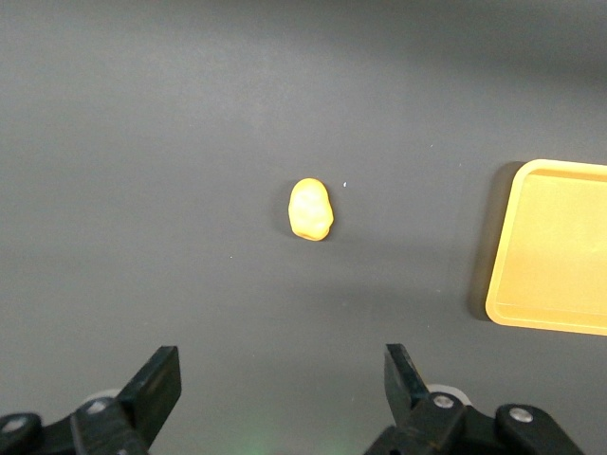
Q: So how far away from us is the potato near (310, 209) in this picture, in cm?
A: 53.7cm
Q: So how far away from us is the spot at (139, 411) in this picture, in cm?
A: 11.7cm
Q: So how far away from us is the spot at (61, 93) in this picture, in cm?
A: 55.3cm
